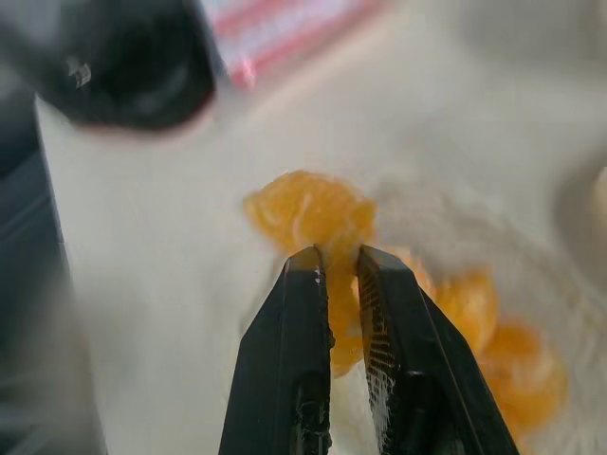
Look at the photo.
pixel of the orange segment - <309, 214>
